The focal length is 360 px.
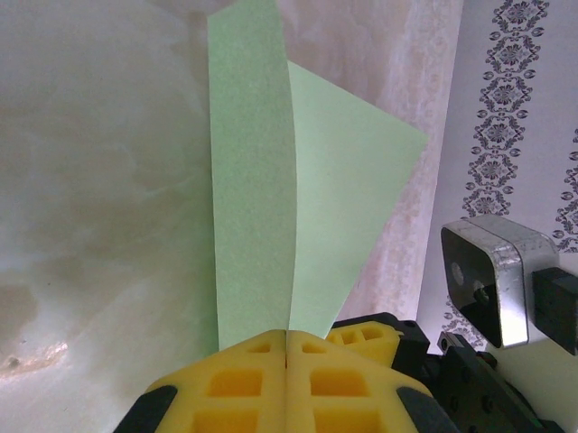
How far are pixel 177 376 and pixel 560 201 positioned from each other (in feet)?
2.11

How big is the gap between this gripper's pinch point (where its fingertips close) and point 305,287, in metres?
0.04

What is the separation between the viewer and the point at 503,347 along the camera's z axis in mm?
133

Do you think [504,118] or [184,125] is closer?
[184,125]

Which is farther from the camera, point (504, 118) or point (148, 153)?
point (504, 118)

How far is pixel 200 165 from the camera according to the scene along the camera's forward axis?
128 millimetres

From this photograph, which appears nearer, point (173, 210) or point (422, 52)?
point (173, 210)

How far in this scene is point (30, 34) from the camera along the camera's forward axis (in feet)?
0.26

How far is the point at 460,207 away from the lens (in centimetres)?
60.3

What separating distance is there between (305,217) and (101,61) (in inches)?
2.94

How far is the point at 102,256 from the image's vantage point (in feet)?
0.33

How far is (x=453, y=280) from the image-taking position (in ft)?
0.53

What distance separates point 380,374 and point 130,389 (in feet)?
0.29

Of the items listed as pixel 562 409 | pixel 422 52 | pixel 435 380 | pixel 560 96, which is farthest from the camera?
pixel 560 96

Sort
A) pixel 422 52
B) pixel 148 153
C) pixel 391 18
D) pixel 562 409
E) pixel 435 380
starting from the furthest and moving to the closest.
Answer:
1. pixel 422 52
2. pixel 391 18
3. pixel 435 380
4. pixel 562 409
5. pixel 148 153

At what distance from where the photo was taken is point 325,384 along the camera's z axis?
72mm

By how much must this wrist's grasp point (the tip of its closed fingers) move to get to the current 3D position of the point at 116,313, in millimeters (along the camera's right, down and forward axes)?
(-52, -5, 15)

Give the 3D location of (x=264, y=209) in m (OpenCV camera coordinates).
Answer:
(-0.006, -0.003, 0.115)

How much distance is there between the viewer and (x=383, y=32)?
261 millimetres

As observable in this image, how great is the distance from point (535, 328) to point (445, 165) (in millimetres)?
535

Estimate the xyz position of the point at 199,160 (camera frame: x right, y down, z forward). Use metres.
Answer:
(-0.030, -0.021, 0.127)

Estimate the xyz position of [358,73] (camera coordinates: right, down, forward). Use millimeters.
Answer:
(49, -96, 233)

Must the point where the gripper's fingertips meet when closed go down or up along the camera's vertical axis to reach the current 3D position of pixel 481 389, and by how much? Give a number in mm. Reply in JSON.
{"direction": "down", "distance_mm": 33}

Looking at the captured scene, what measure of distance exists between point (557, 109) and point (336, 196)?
1.901ft

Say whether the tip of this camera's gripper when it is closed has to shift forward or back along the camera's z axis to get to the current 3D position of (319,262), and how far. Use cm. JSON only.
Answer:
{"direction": "forward", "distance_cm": 3.3}

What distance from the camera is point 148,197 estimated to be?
11.1cm

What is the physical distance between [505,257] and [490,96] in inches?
21.67
